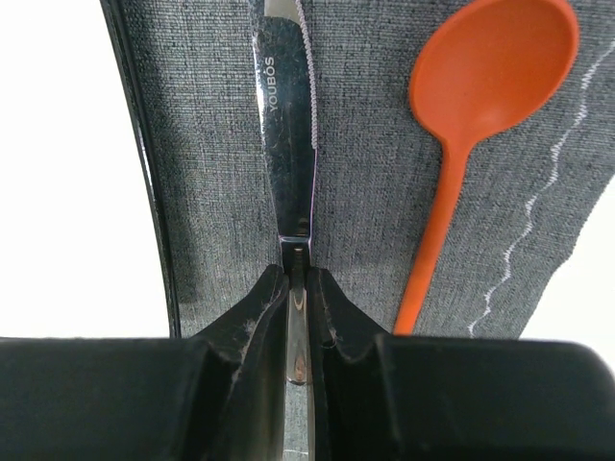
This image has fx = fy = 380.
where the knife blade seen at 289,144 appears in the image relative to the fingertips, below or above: above
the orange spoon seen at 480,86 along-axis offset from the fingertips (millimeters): 15
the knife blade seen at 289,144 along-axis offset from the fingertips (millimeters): 12
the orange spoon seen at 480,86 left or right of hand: right
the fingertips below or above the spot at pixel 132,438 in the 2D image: above
